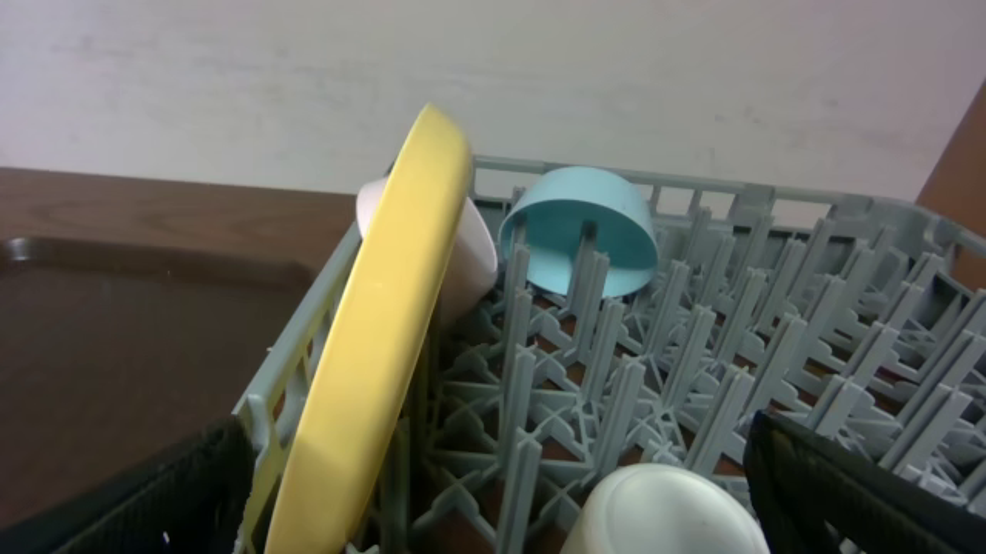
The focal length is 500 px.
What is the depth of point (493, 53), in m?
0.53
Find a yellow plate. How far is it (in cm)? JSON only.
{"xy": [385, 339], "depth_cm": 12.0}
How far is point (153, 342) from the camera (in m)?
0.35
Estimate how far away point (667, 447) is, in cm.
29.1
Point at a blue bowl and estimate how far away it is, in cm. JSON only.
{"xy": [572, 231], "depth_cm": 40.7}
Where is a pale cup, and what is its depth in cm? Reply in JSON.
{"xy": [663, 516], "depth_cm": 15.2}
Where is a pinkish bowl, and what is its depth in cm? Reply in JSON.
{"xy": [470, 245], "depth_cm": 33.1}
